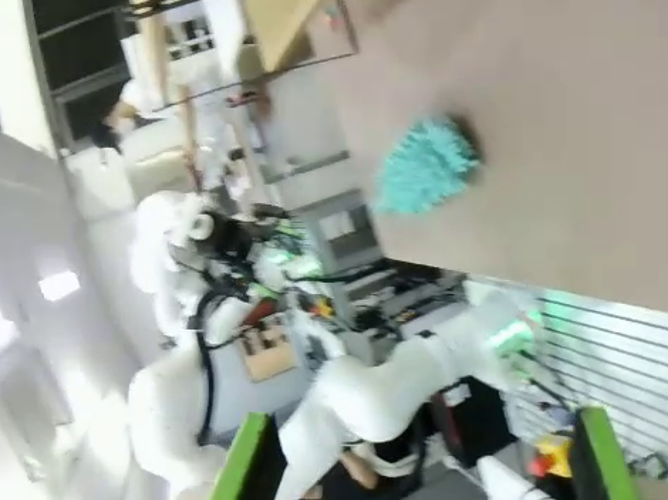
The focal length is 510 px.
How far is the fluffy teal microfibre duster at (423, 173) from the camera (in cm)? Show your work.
Physical span ≈ 10.5 cm
Endpoints: (397, 146), (448, 198)
Apparent span = √((448 - 397)² + (198 - 146)²) = 73 px
Distance from the camera = focal length · physical span / apparent span = 510 · 10.5 / 73 = 73.4 cm
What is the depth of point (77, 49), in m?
3.319
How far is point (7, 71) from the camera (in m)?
2.930
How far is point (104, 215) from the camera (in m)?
3.861
